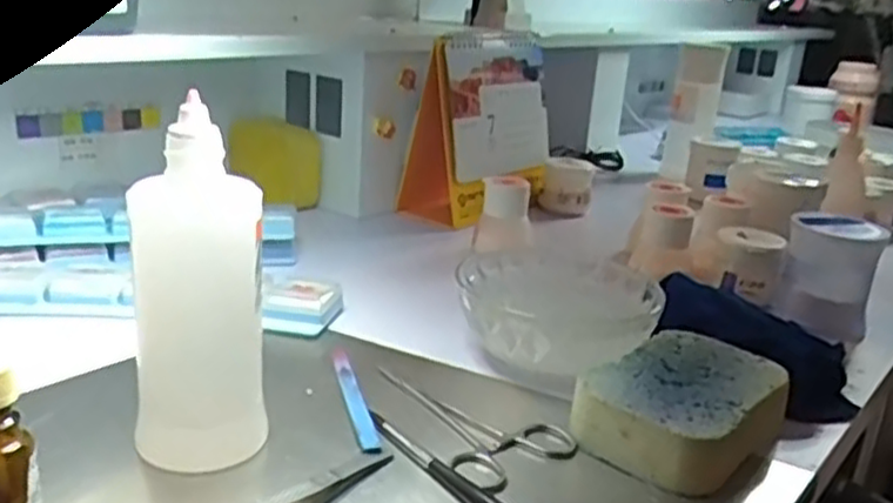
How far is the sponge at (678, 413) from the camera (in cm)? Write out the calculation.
Edge pixels: (569, 414), (785, 414)
Actual span ~ 11.1 cm
Span in the image = 785 - 569 = 216 px
Focal length ~ 810 px
Distance from the camera = focal length * actual span / span in the image = 810 * 11.1 / 216 = 41.6 cm
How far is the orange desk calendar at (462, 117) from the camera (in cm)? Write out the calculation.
Edge pixels: (471, 30), (471, 226)
Actual span ~ 18.8 cm
Span in the image = 226 - 30 = 196 px
Distance from the camera = focal length * actual span / span in the image = 810 * 18.8 / 196 = 77.7 cm
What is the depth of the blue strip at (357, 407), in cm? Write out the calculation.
Edge pixels: (336, 349), (373, 453)
Actual span ~ 5.8 cm
Span in the image = sqrt((373 - 336)**2 + (453 - 349)**2) = 110 px
Distance from the camera = focal length * actual span / span in the image = 810 * 5.8 / 110 = 42.7 cm
